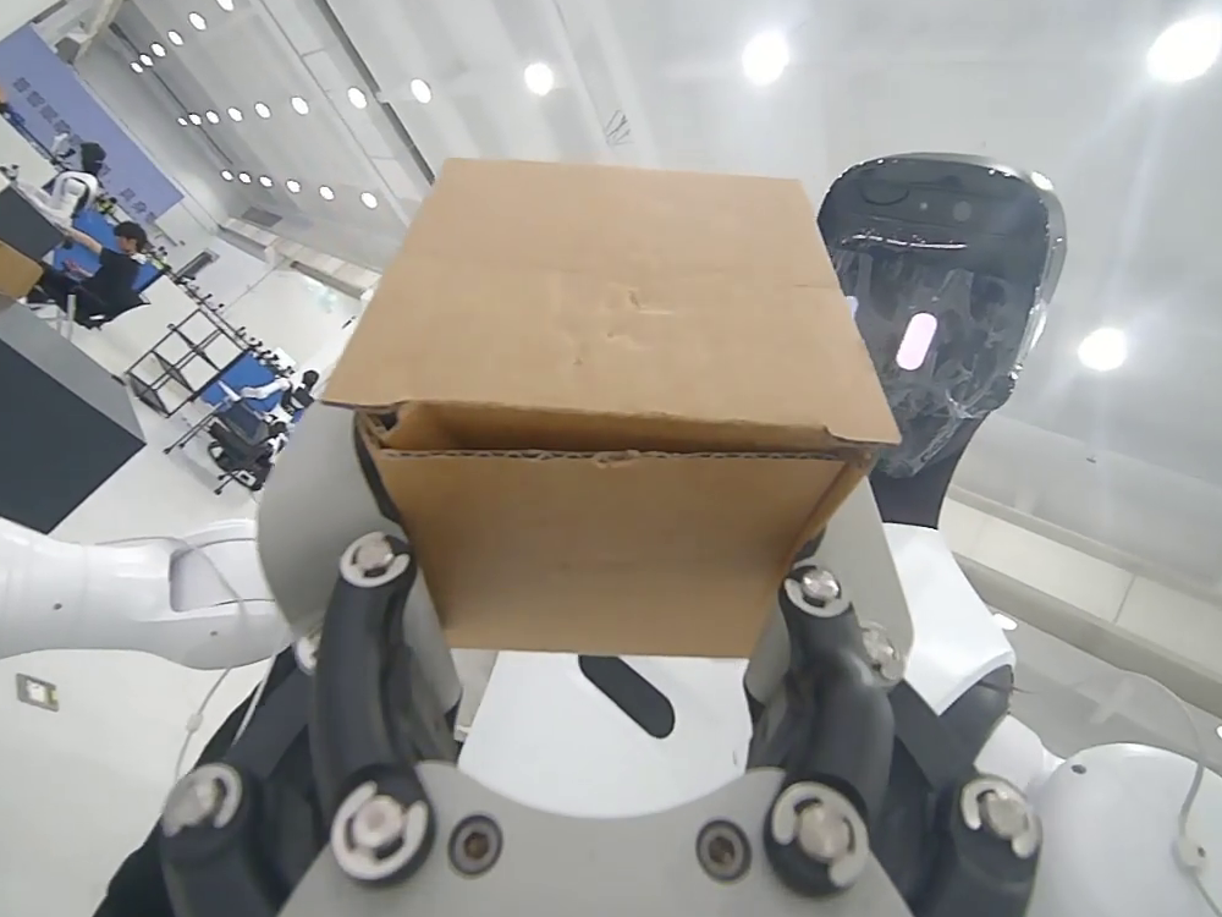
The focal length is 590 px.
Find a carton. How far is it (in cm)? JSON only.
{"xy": [605, 397], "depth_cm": 8.8}
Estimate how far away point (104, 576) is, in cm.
43.0
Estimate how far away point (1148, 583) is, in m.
3.84
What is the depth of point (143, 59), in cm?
624.3
